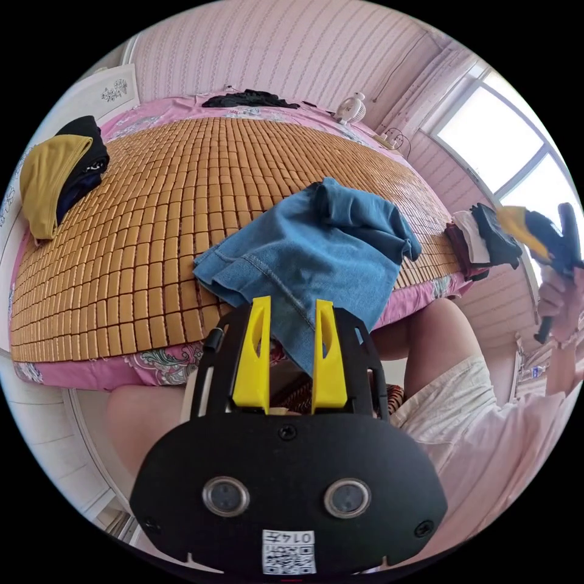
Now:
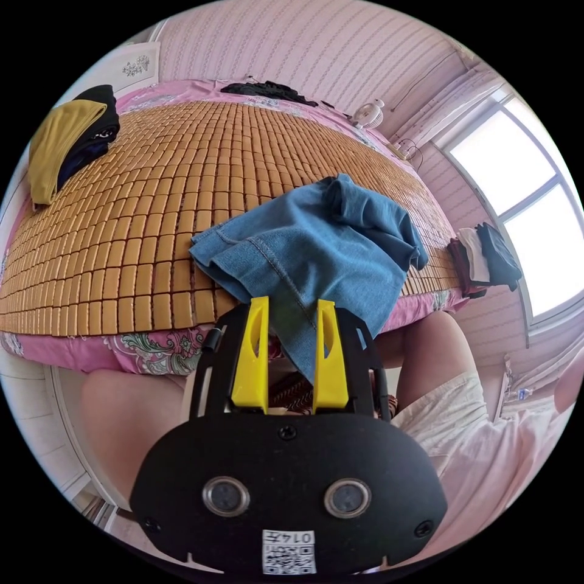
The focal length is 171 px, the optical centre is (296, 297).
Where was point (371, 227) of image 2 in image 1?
[361, 226]
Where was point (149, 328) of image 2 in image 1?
[165, 344]
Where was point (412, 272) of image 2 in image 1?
[408, 263]
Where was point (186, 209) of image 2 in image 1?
[185, 233]
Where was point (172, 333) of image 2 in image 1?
[186, 346]
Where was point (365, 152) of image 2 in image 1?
[351, 148]
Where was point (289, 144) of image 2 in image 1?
[275, 153]
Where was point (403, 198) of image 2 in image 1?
[394, 189]
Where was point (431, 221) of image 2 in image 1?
[425, 208]
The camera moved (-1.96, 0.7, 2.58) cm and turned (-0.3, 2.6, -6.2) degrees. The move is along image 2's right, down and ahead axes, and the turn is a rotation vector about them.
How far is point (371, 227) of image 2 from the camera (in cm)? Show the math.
In image 1: (361, 226)
Lens distortion: too large to triangulate
Depth by eye ≈ 34.2 cm
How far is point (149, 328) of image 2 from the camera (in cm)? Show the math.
In image 1: (165, 344)
Lens distortion: too large to triangulate
Depth by eye ≈ 18.9 cm
